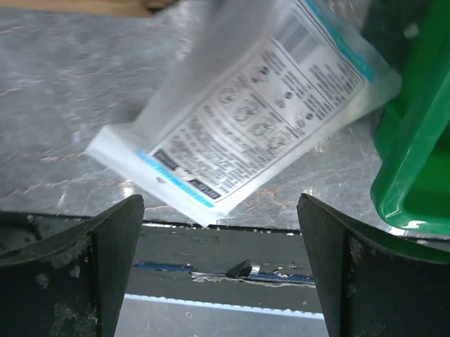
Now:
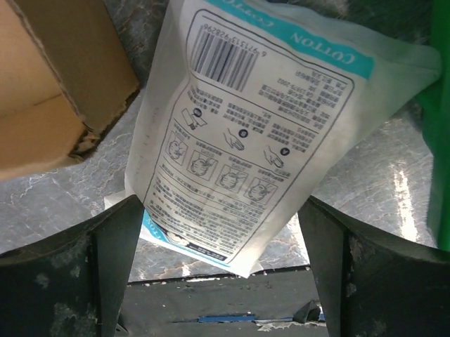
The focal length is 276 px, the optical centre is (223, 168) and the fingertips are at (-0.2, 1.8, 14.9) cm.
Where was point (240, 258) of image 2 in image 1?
[229, 199]
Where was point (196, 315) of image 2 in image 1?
[136, 260]
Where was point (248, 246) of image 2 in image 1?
[245, 187]
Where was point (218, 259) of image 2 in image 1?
[210, 197]
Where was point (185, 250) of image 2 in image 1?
[179, 187]
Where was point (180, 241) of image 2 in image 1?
[185, 176]
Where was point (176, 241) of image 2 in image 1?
[180, 176]
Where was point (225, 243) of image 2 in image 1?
[227, 182]
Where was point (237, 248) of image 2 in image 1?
[235, 188]
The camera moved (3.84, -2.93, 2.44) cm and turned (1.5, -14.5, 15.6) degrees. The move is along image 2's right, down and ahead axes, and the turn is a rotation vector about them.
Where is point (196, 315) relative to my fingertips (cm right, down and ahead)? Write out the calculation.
In image 1: (136, 260)
Lens distortion: small
With the camera's turn undone = (136, 260) rotated by (-1.5, 14.5, -15.6) degrees = (235, 275)
Parallax in y = 275 - 315 = -40 px
Pixels from centre = 275 - 168 = 107 px
Depth = (focal length × move down - pixels from centre × move ahead) / parallax = (276 × (-2.93) - 107 × 2.44) / (-40) = (-808.68 - 261.08) / (-40) = -1069.76 / (-40) = 26.7 cm
Right of the camera = (x - centre x) × depth / focal length = (196 - 223) × 26.7 / 276 = -2.6 cm
Down from the camera = (y - centre y) × depth / focal length = (315 - 168) × 26.7 / 276 = 14.2 cm
From the fingertips = (right, down, depth) - fingertips = (-2.6, 14.2, 26.7) - (-0.2, 1.8, 14.9) = (-2.4, 12.4, 11.8) cm
If I closed now, would that point be between the fingertips? no
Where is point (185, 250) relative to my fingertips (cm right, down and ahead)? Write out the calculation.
In image 1: (179, 187)
Lens distortion: small
With the camera's turn undone = (179, 187) rotated by (-1.5, 14.5, -15.6) degrees = (256, 196)
Parallax in x = 256 - 185 = 71 px
Pixels from centre = 256 - 223 = 33 px
Depth = (focal length × move right - pixels from centre × move ahead) / parallax = (276 × 3.84 - 33 × 2.44) / 71 = (1059.84 - 80.52) / 71 = 979.32 / 71 = 13.8 cm
Right of the camera = (x - centre x) × depth / focal length = (185 - 223) × 13.8 / 276 = -1.9 cm
Down from the camera = (y - centre y) × depth / focal length = (250 - 168) × 13.8 / 276 = 4.1 cm
From the fingertips = (right, down, depth) - fingertips = (-1.9, 4.1, 13.8) - (-0.2, 1.8, 14.9) = (-1.7, 2.3, -1.1) cm
If I closed now, would that point be between the fingertips? yes
